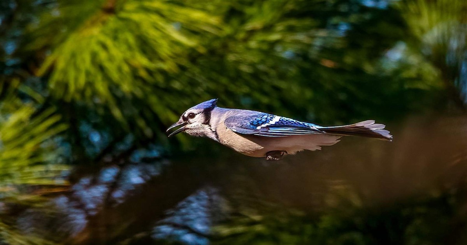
Longest side of the blue jay — how long? Reply in plain English. -> Tip to tip, the blue jay measures about 27.0 cm.
If I'm looking through this camera, how far away is the blue jay? Reply in plain English. -> In camera coordinates, the blue jay has a depth of 86.4 cm.
